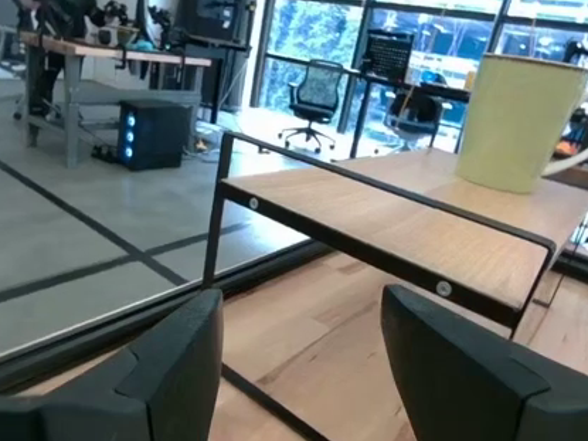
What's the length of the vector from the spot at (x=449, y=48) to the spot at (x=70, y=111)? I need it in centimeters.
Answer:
About 341.0 centimeters
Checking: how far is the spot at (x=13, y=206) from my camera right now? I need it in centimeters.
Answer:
About 256.4 centimeters
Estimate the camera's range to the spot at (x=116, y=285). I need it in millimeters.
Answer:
About 2001 millimeters
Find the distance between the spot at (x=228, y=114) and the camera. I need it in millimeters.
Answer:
About 5588 millimeters
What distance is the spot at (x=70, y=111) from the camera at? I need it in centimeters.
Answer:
About 324.4 centimeters
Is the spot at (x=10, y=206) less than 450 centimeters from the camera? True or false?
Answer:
True
